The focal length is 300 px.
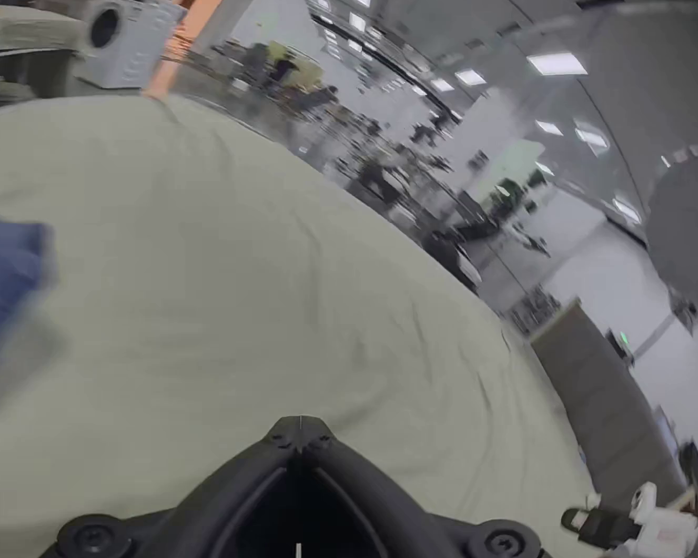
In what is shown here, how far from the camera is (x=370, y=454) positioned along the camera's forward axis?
251 millimetres

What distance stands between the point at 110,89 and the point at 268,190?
7.664ft

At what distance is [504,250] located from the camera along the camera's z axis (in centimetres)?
358.8

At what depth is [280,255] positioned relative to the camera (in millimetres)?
407

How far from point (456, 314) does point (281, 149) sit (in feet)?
2.41

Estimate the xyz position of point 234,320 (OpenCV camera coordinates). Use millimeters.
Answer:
(-108, 39, 268)

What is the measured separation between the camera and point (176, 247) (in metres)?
0.28

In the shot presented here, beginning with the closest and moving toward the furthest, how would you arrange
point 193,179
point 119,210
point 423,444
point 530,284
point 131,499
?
point 131,499 < point 119,210 < point 423,444 < point 193,179 < point 530,284

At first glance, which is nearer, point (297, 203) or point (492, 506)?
point (492, 506)

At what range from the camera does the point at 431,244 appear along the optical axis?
2.86 m

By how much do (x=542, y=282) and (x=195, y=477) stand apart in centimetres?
338.7

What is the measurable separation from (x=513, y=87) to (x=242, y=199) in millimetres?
7064

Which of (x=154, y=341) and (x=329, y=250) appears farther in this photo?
(x=329, y=250)

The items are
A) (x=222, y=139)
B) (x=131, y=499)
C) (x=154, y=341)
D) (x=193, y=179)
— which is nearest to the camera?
(x=131, y=499)

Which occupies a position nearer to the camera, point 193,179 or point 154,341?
point 154,341

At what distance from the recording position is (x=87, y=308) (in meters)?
0.17

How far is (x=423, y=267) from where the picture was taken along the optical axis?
3.011ft

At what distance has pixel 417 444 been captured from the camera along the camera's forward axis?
30.6cm

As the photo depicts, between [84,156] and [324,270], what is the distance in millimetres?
398

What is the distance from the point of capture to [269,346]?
0.893ft

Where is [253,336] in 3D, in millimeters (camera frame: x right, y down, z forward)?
(-89, 55, 268)

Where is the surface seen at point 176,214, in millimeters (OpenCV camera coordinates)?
(-210, -83, 321)

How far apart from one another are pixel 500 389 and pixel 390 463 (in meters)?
0.49
